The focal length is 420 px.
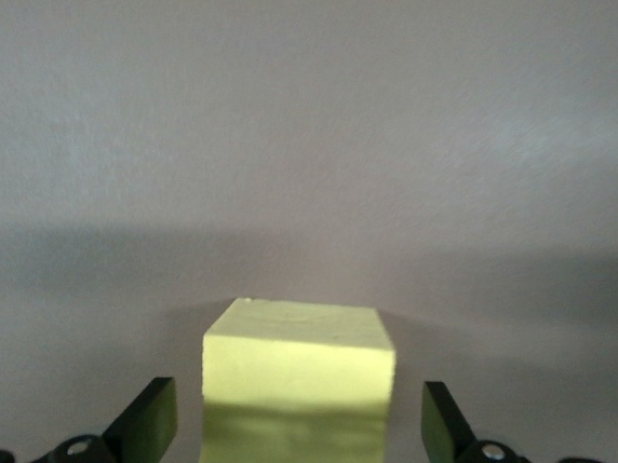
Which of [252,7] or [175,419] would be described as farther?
[252,7]

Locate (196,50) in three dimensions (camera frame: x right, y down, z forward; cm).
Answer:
(-4.9, -8.0, 18.8)

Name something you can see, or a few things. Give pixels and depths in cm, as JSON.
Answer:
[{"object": "yellow block", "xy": [296, 396], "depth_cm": 13.1}]

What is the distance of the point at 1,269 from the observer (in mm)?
197

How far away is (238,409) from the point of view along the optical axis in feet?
0.434

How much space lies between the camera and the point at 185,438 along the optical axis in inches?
7.73

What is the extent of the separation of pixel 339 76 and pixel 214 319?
0.123 m

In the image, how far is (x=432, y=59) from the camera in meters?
0.183

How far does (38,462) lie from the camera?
10.7 centimetres

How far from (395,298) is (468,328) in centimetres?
3.6

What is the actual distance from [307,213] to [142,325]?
0.092 m

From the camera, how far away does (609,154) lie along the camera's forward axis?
18.1 centimetres

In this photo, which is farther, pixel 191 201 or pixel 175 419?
pixel 191 201

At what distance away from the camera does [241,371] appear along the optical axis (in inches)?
5.21

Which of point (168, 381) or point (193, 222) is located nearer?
point (168, 381)

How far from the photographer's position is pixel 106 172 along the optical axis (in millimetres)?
192

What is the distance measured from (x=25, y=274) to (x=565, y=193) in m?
0.249

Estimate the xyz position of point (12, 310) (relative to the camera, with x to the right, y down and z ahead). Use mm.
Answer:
(-137, 37, 197)
